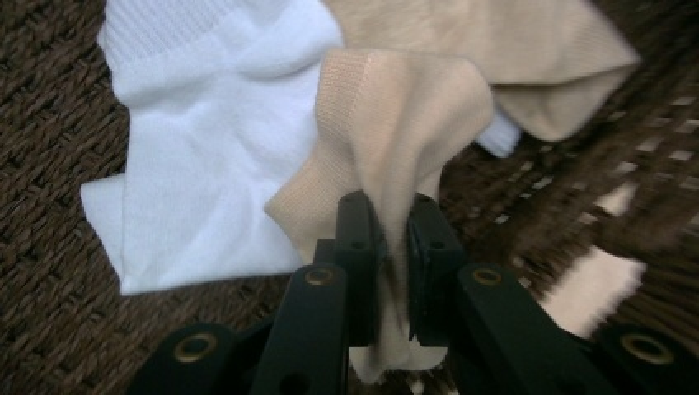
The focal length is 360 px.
Find the depth of the beige sock at 396,116. (Unit: inches) Leave out the unit. Answer: 4
Range to the white sock at 206,155? (Unit: inches) Leave out the unit. Answer: 6
What's the distance between the white sock at 206,155 and the surface at 434,339? (Unit: inches) Leave out the unit. Answer: 4
Which is further off, the surface at 258,157 or the surface at 680,298? Answer: surface at 258,157
Is the separation between the surface at 37,357 and the camera under 10 inches? (yes/no) Answer: Yes
What depth would a depth sensor at the camera report for the surface at 434,339? (Unit: inches) Leave out the unit. Answer: 3
Quick sanity check: the surface at 558,60 more than 4.6 inches out from the camera? (yes/no) Answer: Yes
What's the depth to the surface at 394,30? (Unit: inches) Leave out the unit. Answer: 6
